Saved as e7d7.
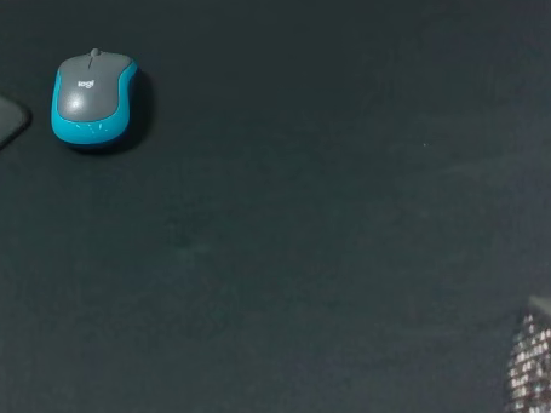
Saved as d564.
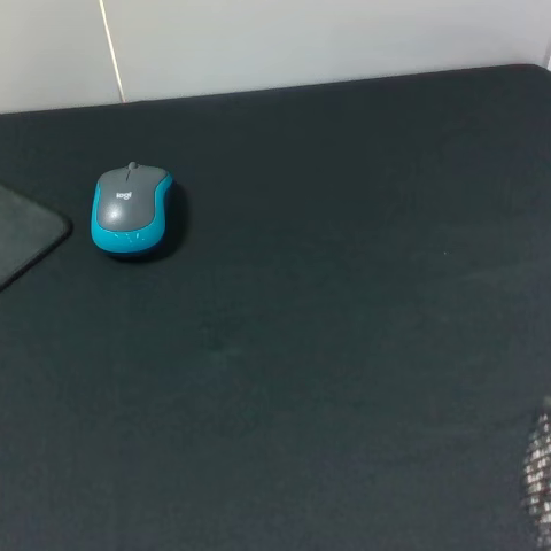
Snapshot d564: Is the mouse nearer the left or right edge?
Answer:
Left
